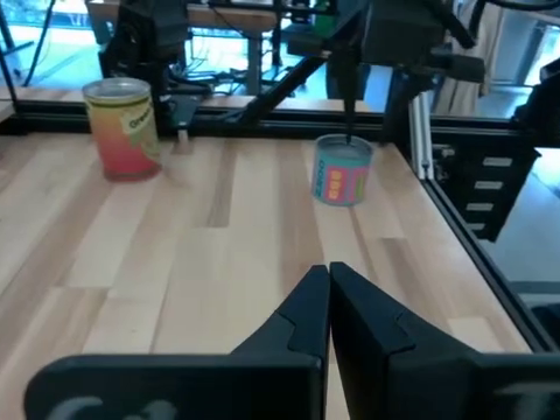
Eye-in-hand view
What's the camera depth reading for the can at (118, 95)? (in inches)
around 15 in
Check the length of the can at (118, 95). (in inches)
around 4 in
